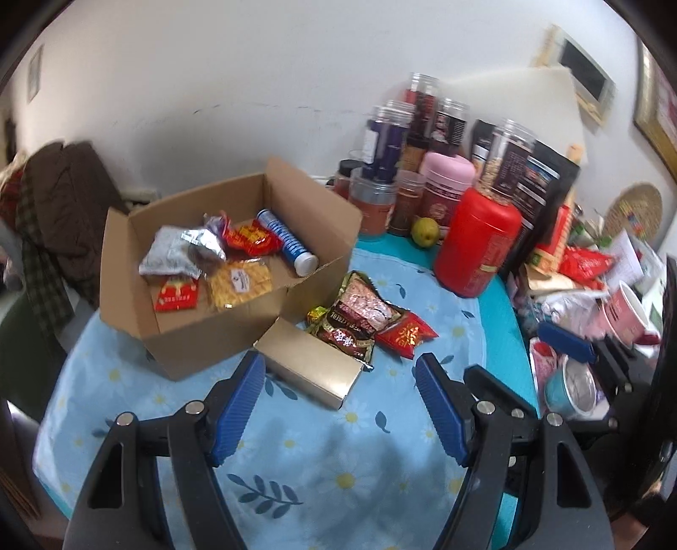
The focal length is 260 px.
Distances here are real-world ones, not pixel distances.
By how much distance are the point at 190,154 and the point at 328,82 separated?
1.473 ft

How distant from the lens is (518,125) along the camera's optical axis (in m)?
0.222

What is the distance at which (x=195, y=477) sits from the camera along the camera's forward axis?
44mm

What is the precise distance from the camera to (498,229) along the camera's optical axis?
0.946ft

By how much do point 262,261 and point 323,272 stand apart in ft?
0.415

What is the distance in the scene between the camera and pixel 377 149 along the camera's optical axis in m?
0.334

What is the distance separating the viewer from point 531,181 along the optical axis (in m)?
0.313

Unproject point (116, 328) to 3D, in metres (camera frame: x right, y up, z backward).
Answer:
(-0.173, -0.033, -0.147)

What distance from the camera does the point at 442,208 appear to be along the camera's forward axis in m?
0.437

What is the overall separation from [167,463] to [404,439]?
23.2cm

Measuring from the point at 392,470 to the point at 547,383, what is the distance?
10.06 inches

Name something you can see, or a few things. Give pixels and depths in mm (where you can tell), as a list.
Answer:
- red packet (406, 334): 281 mm
- blue tube (286, 241): 356 mm
- silver packet (178, 250): 284 mm
- coat-covered chair (55, 212)
- gold box (313, 368): 228 mm
- green fruit (425, 231): 428 mm

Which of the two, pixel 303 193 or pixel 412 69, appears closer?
pixel 303 193

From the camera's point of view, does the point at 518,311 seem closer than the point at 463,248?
No

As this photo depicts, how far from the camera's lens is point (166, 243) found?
28.2 cm

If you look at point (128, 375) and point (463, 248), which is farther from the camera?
point (463, 248)

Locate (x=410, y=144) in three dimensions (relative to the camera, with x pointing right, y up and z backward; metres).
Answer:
(0.141, 0.273, -0.433)

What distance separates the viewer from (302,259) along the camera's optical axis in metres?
0.334
